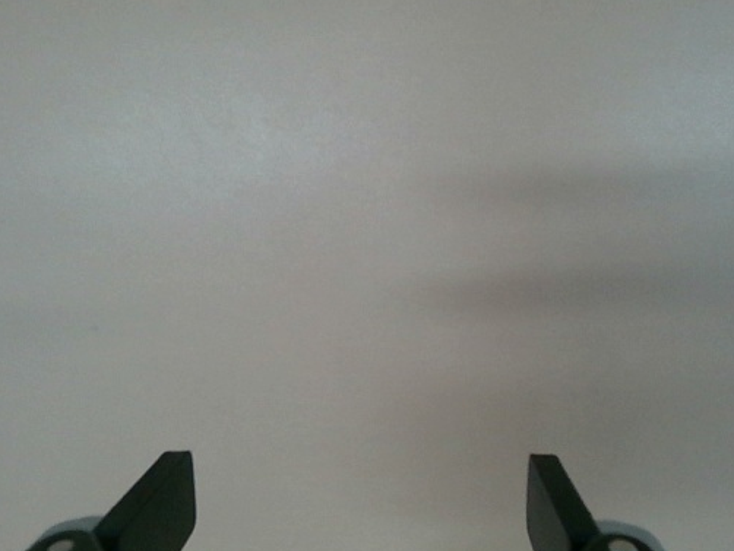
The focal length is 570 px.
I'm checking: the point at (366, 35) further than 40cm from the camera? True or false?
Answer:
True
I'm checking: the point at (95, 371) further than 78cm from the camera? True or false?
Answer:
False
I'm checking: the point at (652, 443) further than 84cm from the camera? True or false?
Answer:
False
I'm checking: the point at (117, 335) further than 100cm from the camera? True or false?
Answer:
False
I'm checking: the point at (493, 162) further than 20cm from the camera? True or false?
Answer:
True
I'm checking: the point at (100, 436) further than 100cm from the camera? True or false?
Answer:
False
